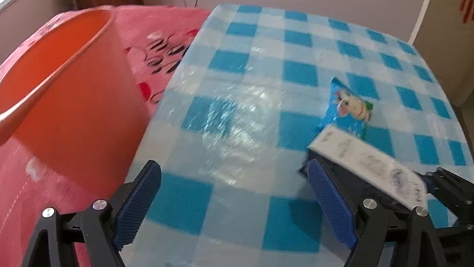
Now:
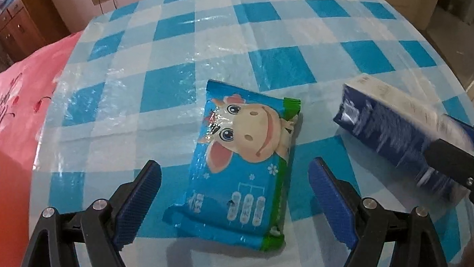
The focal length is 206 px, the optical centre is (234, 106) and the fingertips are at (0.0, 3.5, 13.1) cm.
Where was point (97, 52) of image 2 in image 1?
[234, 31]
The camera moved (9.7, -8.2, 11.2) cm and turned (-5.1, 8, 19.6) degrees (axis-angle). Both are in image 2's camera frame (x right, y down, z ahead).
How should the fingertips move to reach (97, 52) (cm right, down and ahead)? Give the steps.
In image 1: (234, 31)
Lens distortion: too large to triangulate
Estimated depth ≈ 24.5 cm
Right of the camera ≈ -19.9 cm
Down from the camera ≈ -7.8 cm
From the fingertips = (right, down, depth) - fingertips = (-19.9, -7.8, 24.5) - (0.0, 3.5, 13.1) = (-19.9, -11.3, 11.4) cm
Between the fingers? no
